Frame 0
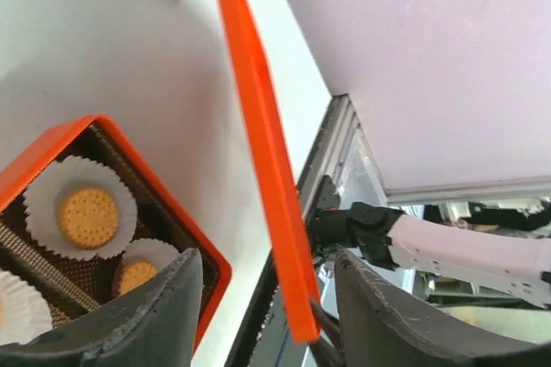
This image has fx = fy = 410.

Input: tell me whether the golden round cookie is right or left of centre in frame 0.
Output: left
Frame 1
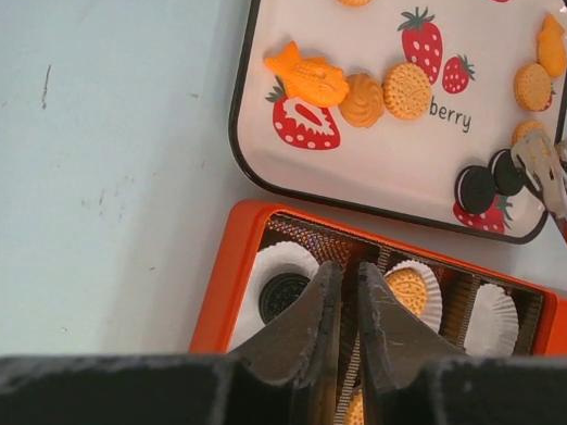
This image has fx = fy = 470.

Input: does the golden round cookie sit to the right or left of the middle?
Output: right
